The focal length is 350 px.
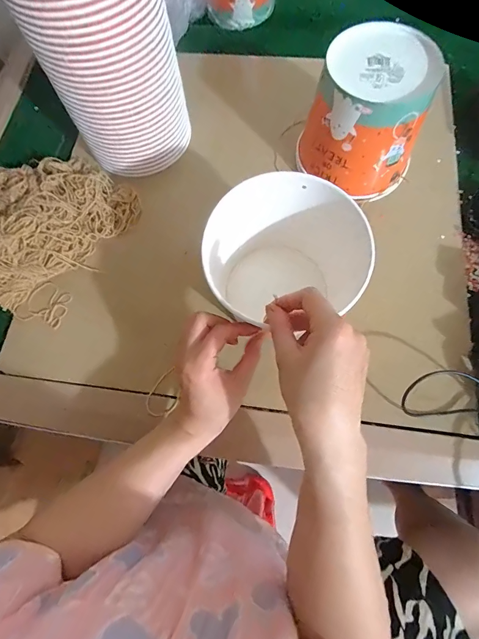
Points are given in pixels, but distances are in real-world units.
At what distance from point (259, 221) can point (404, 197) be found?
9.81 inches

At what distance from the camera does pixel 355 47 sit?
0.403 m

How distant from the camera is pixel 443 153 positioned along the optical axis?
0.523 m

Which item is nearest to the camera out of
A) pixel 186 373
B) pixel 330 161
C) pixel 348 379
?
pixel 348 379

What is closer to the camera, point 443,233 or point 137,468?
point 137,468

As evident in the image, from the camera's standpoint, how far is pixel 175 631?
0.864 feet

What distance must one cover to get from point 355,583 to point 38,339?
0.460 meters

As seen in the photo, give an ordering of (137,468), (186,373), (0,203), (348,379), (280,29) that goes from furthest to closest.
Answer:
(280,29) → (0,203) → (137,468) → (186,373) → (348,379)

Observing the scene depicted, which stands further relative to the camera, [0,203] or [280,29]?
[280,29]

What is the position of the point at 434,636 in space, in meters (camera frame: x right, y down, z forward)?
(0.241, 0.394, 0.428)

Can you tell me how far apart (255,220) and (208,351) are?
17.3 centimetres

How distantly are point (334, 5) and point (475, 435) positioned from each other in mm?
772

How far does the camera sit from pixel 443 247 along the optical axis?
0.471 meters

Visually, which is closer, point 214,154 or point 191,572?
point 191,572

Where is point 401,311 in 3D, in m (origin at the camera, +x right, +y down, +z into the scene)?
(0.212, -0.010, 0.452)

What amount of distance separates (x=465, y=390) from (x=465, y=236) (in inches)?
8.62

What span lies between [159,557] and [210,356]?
19.7 cm

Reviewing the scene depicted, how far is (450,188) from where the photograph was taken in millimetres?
505

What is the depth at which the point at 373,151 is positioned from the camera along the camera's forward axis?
426mm

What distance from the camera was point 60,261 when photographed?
1.556 ft

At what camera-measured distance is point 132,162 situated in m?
0.534

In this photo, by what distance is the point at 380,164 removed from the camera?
44.6 centimetres

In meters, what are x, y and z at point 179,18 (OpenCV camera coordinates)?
(-0.112, -0.560, 0.643)
